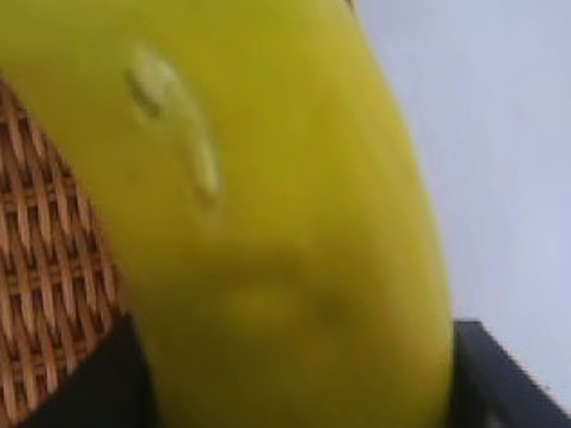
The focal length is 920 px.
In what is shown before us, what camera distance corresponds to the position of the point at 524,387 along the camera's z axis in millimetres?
100

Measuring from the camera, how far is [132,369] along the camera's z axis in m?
0.103

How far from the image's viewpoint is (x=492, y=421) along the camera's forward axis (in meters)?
0.094

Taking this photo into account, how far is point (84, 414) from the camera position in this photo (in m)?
0.093

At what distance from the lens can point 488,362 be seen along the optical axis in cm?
10.6

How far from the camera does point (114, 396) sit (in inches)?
3.82

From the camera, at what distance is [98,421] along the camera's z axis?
92 mm
